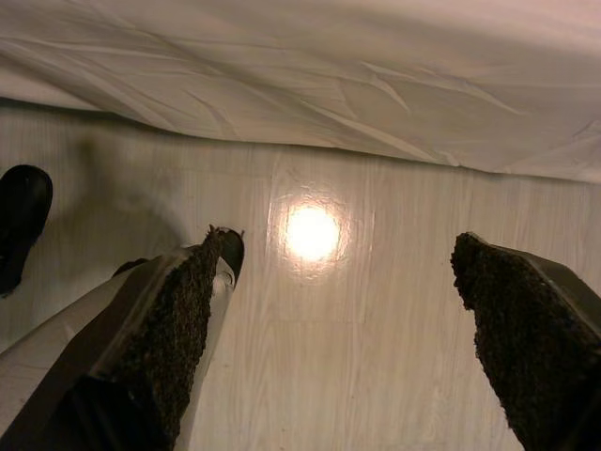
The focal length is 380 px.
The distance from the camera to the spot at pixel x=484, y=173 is 70.7 centimeters.
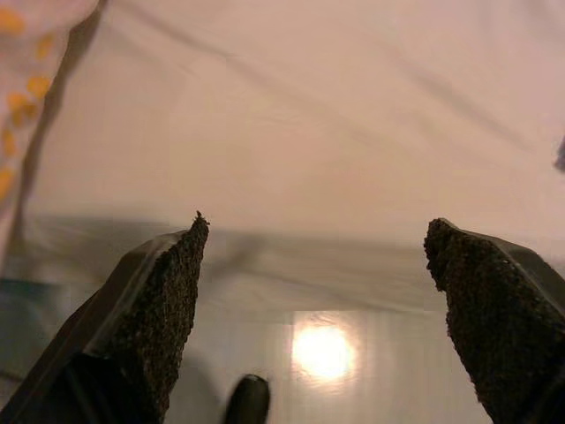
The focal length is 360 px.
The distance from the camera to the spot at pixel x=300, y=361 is 63.6 centimeters.
